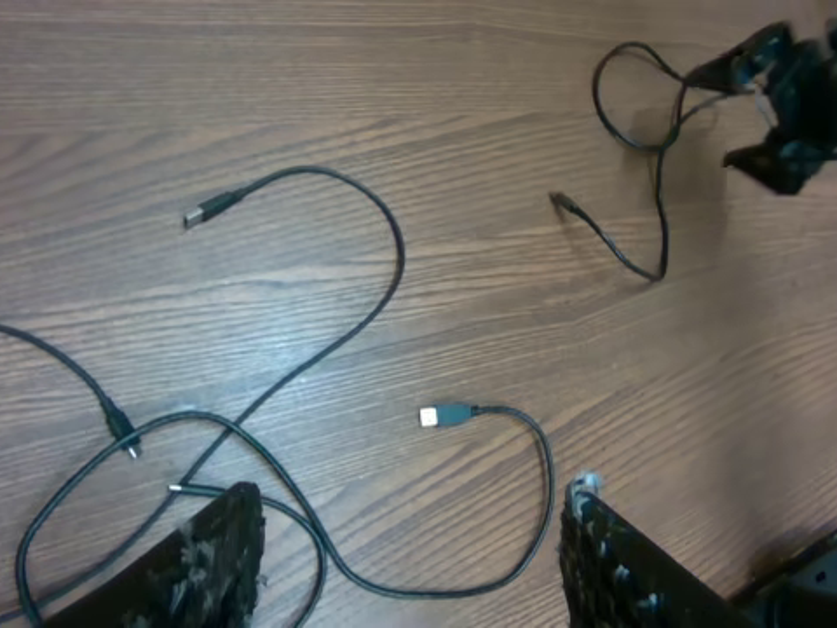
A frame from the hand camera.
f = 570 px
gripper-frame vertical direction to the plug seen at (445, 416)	down
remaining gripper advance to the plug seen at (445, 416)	285 mm
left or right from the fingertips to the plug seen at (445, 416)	right
